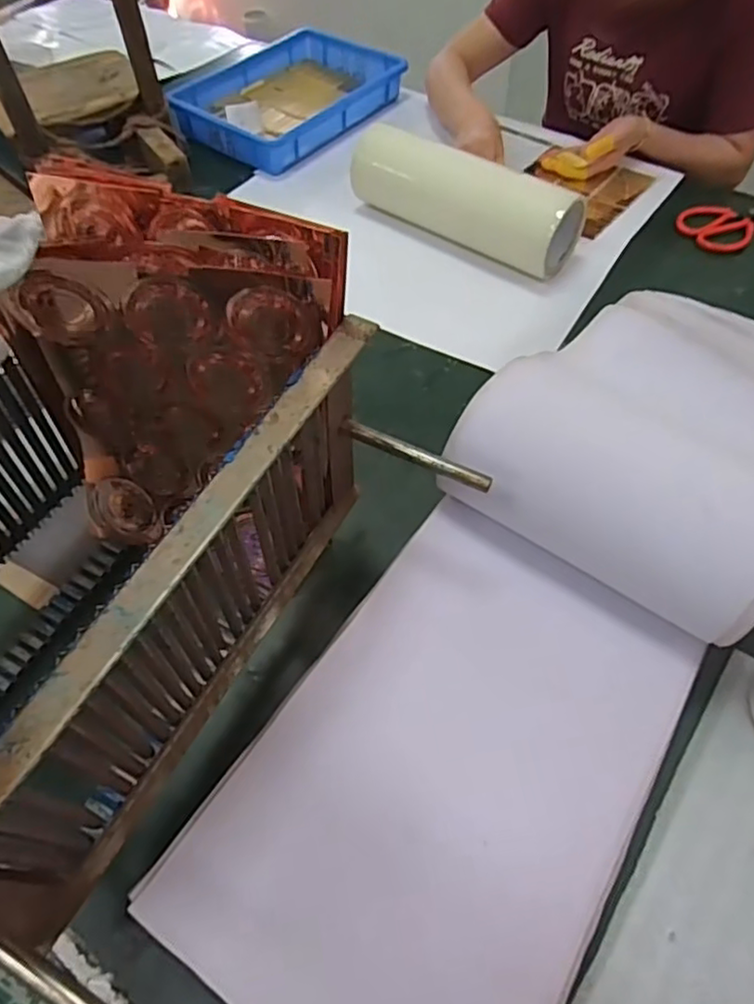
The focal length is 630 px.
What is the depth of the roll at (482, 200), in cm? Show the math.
Opposite edges: (352, 152), (577, 244)
Real size ≈ 32.4 cm
Apparent size = √((577 - 352)² + (244 - 152)²) = 243 px
Depth = focal length × real size / apparent size = 630 × 32.4 / 243 = 84.0 cm
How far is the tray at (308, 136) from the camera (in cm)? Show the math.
Opposite edges: (198, 143), (393, 54)
Real size ≈ 36.8 cm
Apparent size = √((393 - 198)² + (143 - 54)²) = 214 px
Depth = focal length × real size / apparent size = 630 × 36.8 / 214 = 108.3 cm
